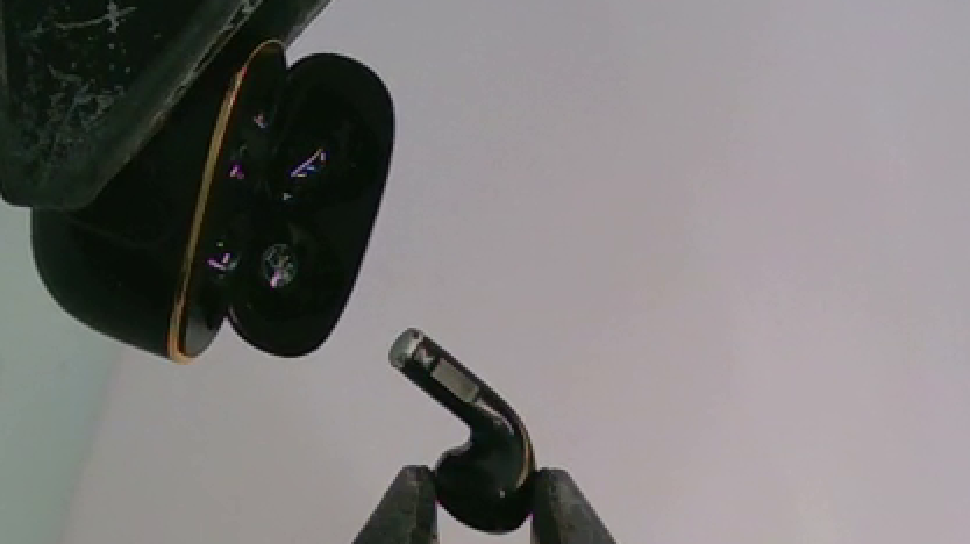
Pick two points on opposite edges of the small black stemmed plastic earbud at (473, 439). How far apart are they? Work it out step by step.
Actual size ≈ 2.7 cm
Endpoints: (443, 348), (505, 531)
Apparent size = √((505 − 443)² + (531 − 348)²) = 193 px
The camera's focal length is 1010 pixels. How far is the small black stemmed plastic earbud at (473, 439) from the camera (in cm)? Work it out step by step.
Depth = focal length × actual size ÷ apparent size = 1010 × 2.7 ÷ 193 = 14.1 cm
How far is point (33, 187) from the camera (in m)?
0.141
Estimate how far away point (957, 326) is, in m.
0.766
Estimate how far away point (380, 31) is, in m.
0.808
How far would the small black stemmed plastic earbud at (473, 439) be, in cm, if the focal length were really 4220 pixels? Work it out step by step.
Depth = focal length × actual size ÷ apparent size = 4220 × 2.7 ÷ 193 = 59.0 cm
